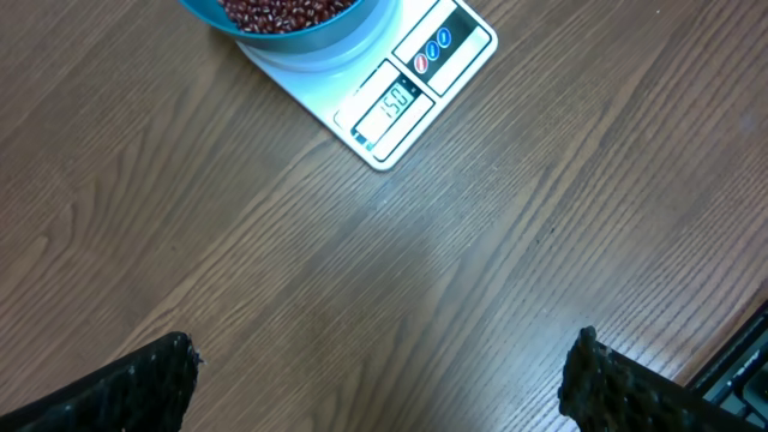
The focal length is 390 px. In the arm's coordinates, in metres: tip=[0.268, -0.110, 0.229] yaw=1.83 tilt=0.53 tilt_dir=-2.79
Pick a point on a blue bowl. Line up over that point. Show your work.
Blue bowl: pixel (310, 40)
Going straight down, the gripper lands at: (398, 276)
Offset right in the image: about -0.061 m
Offset up in the image: about 0.164 m
Image right, in the arm's axes = (cos(yaw), sin(yaw)) = (cos(1.83), sin(1.83)) = (-0.256, 0.967)
Image up, in the arm's axes = (-sin(yaw), cos(yaw)) = (-0.967, -0.256)
Move = offset right * image right + offset up * image up = -0.061 * (-0.256, 0.967) + 0.164 * (-0.967, -0.256) = (-0.143, -0.101) m
Target = tip + move = (0.268, -0.110) + (-0.143, -0.101) = (0.125, -0.211) m
Length of the move = sqrt((-0.143)^2 + (-0.101)^2) = 0.175 m
Already lined up (within 0.02 m)? 0.175 >= 0.02, so no
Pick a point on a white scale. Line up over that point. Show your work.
White scale: pixel (377, 84)
Going straight down, the gripper lands at: (398, 276)
Offset right in the image: about -0.019 m
Offset up in the image: about 0.157 m
Image right, in the arm's axes = (cos(yaw), sin(yaw)) = (cos(1.83), sin(1.83)) = (-0.256, 0.967)
Image up, in the arm's axes = (-sin(yaw), cos(yaw)) = (-0.967, -0.256)
Move = offset right * image right + offset up * image up = -0.019 * (-0.256, 0.967) + 0.157 * (-0.967, -0.256) = (-0.147, -0.059) m
Target = tip + move = (0.268, -0.110) + (-0.147, -0.059) = (0.121, -0.169) m
Length of the move = sqrt((-0.147)^2 + (-0.059)^2) = 0.158 m
Already lined up (within 0.02 m)? 0.158 >= 0.02, so no
